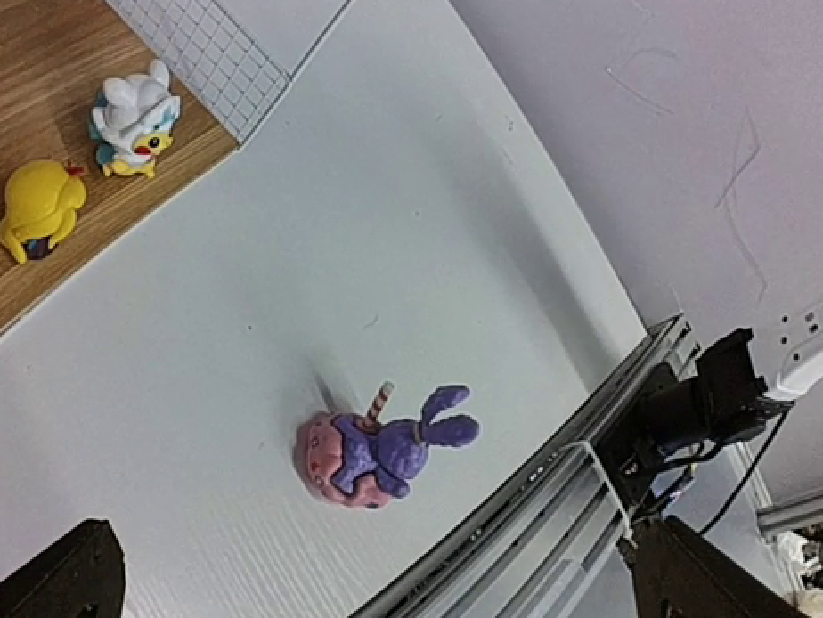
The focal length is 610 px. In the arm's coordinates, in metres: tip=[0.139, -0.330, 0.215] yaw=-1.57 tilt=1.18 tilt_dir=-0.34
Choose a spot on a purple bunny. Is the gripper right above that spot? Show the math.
Purple bunny: at (392, 453)
Spot straight below the gripper: (90, 577)
Error right in the picture: about 0.138 m
Error up in the picture: about 0.083 m
Picture right, in the arm's axes = (cos(yaw), sin(yaw)) = (cos(-1.57), sin(-1.57)) = (0.001, -1.000)
Picture up, in the arm's axes = (-sin(yaw), cos(yaw)) = (1.000, 0.001)
Move = error right * picture right + error up * picture up = 0.138 * (0.001, -1.000) + 0.083 * (1.000, 0.001) = (0.083, -0.138) m
Goal = tip + move = (0.139, -0.330) + (0.083, -0.138) = (0.222, -0.468) m
Length of the move = sqrt(0.083^2 + (-0.138)^2) = 0.161 m
Lined up (within 0.02 m)? 0.161 >= 0.02, so no
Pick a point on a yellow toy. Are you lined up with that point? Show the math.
Yellow toy: at (45, 195)
Spot straight below the gripper: (90, 577)
Error right in the picture: about -0.069 m
Error up in the picture: about 0.147 m
Picture right, in the arm's axes = (cos(yaw), sin(yaw)) = (cos(-1.57), sin(-1.57)) = (0.001, -1.000)
Picture up, in the arm's axes = (-sin(yaw), cos(yaw)) = (1.000, 0.001)
Move = error right * picture right + error up * picture up = -0.069 * (0.001, -1.000) + 0.147 * (1.000, 0.001) = (0.147, 0.069) m
Goal = tip + move = (0.139, -0.330) + (0.147, 0.069) = (0.286, -0.261) m
Length of the move = sqrt(0.147^2 + 0.069^2) = 0.162 m
Lined up (within 0.02 m)? 0.162 >= 0.02, so no
